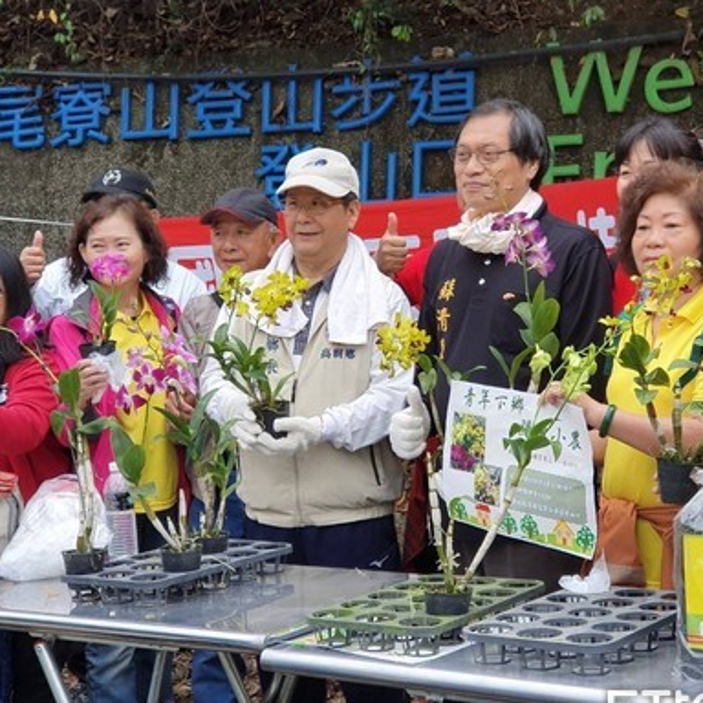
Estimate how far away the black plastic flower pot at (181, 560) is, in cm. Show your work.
Edge pixels: (161, 560), (201, 558)
True span ≈ 9.4 cm
Span in pixels = √((201 - 161)² + (560 - 558)²) = 40 px
Focal length ≈ 1370 px
Depth = focal length × true span / span in pixels = 1370 × 9.4 / 40 = 321.9 cm
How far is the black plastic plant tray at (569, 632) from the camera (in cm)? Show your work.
Edge pixels: (462, 636), (675, 630)
True span ≈ 39.6 cm
Span in pixels = √((675 - 462)² + (636 - 630)²) = 213 px
Depth = focal length × true span / span in pixels = 1370 × 39.6 / 213 = 254.7 cm
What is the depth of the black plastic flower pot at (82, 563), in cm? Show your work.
Edge pixels: (63, 563), (105, 561)
True span ≈ 9.7 cm
Span in pixels = √((105 - 63)² + (563 - 561)²) = 42 px
Depth = focal length × true span / span in pixels = 1370 × 9.7 / 42 = 316.4 cm
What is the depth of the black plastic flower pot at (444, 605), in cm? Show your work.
Edge pixels: (423, 603), (471, 602)
True span ≈ 9.5 cm
Span in pixels = √((471 - 423)² + (603 - 602)²) = 48 px
Depth = focal length × true span / span in pixels = 1370 × 9.5 / 48 = 271.1 cm
